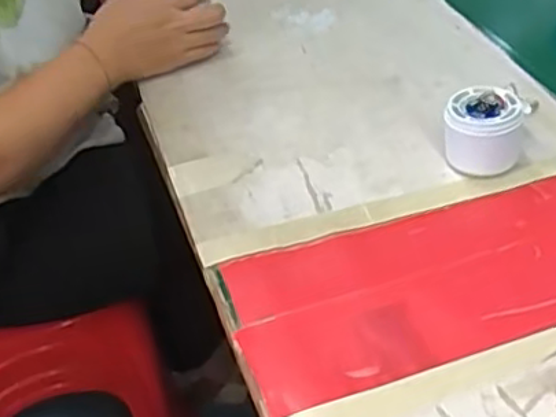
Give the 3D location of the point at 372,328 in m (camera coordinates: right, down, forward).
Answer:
(0.061, 0.077, 0.496)

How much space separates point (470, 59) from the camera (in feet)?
2.44

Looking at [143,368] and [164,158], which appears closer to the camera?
[164,158]

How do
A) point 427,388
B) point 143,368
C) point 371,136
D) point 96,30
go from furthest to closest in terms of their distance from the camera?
point 143,368, point 96,30, point 371,136, point 427,388

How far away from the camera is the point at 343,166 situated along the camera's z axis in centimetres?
63.9

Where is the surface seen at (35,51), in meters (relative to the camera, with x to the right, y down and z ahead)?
(-0.222, -0.144, 0.715)

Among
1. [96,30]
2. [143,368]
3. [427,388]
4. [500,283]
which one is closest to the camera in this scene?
[427,388]

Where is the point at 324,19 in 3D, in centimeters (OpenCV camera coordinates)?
(5.0, -20.1, 82.8)

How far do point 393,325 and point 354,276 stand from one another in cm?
5.1

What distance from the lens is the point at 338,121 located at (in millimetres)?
676

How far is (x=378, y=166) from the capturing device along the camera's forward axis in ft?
2.08

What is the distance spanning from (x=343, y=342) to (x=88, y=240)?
1.276 ft

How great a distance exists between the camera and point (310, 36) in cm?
81.2

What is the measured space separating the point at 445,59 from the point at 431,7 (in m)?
0.12

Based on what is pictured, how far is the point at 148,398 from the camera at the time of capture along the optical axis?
3.458 ft

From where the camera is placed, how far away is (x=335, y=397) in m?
0.46

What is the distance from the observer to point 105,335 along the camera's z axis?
3.237ft

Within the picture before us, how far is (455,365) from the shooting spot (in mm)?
470

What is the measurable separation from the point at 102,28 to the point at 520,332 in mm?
474

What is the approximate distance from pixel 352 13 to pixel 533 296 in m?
0.43

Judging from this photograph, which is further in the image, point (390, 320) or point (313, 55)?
point (313, 55)

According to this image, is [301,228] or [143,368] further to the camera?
[143,368]

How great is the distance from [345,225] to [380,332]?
112 millimetres
